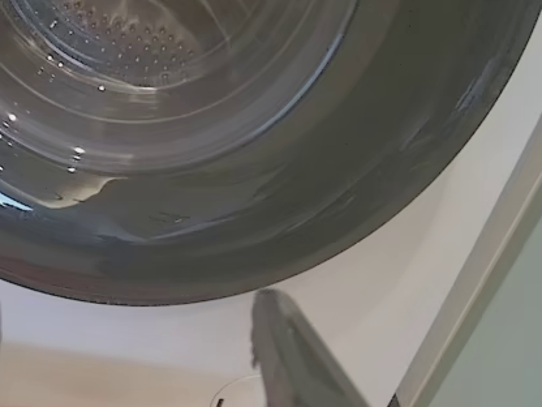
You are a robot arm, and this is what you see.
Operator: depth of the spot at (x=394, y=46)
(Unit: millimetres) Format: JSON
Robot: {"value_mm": 413}
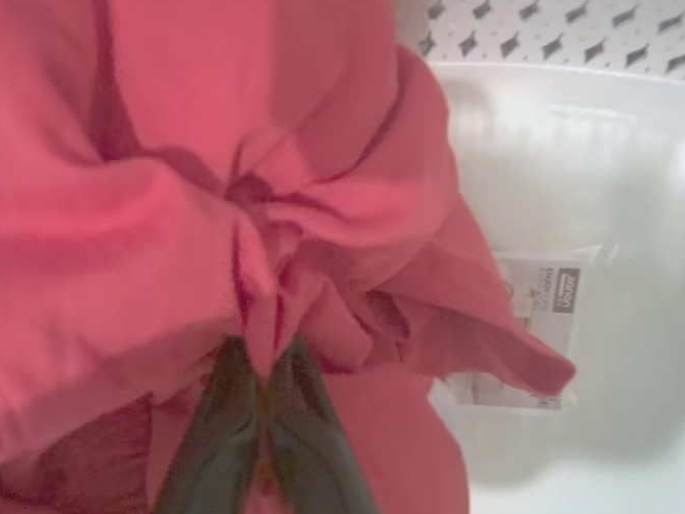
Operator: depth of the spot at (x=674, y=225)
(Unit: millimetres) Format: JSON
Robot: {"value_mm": 202}
